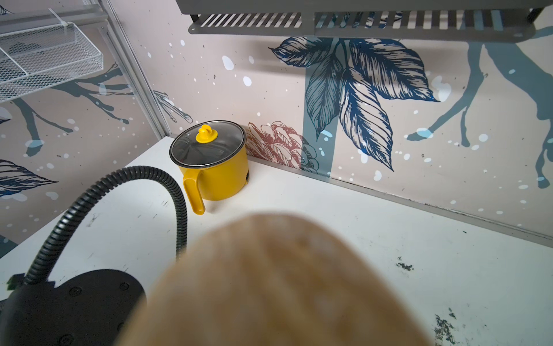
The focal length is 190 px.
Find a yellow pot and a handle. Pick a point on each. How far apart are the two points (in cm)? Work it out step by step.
Yellow pot: at (208, 149), depth ≈ 42.3 cm
Handle: at (193, 173), depth ≈ 39.0 cm
Difference in the image plane ≈ 5.2 cm
Depth difference = 42.3 − 39.0 = 3.3 cm
Total distance = √(difference in the image plane² + depth difference²) = √(5.2² + 3.3²) = 6.2 cm
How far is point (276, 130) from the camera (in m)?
0.54
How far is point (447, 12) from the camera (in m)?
0.20
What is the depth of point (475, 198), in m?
0.41
